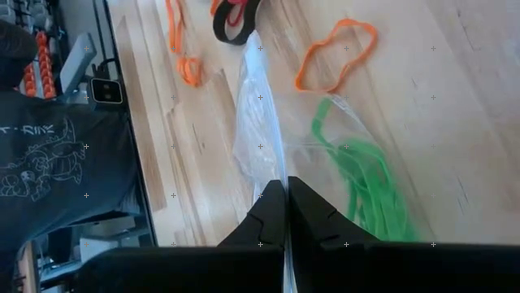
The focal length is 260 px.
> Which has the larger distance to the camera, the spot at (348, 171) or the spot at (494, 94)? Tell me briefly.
The spot at (348, 171), I'd say.
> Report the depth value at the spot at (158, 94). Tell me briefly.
15 inches or so.
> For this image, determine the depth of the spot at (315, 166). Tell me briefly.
Roughly 9 inches.
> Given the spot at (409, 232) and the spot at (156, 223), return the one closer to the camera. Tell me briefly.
Should be the spot at (409, 232).
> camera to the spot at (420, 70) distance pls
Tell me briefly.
Around 7 inches.
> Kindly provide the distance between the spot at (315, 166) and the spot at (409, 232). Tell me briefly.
3 inches or so.
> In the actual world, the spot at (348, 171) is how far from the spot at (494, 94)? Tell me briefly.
Close to 4 inches.
